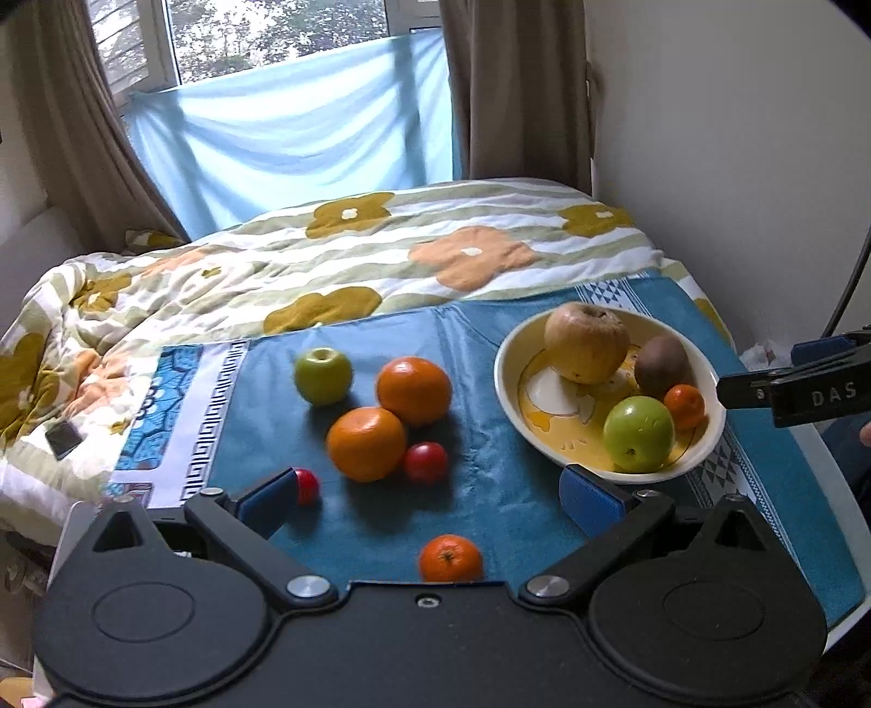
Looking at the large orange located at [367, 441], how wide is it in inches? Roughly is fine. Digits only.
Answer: 2
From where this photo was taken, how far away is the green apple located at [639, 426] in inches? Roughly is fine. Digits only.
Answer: 10
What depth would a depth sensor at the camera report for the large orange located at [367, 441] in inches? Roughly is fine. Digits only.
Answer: 11
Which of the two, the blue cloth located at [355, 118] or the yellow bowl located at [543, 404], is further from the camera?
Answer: blue cloth
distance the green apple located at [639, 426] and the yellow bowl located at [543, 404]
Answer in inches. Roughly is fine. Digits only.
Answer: 4
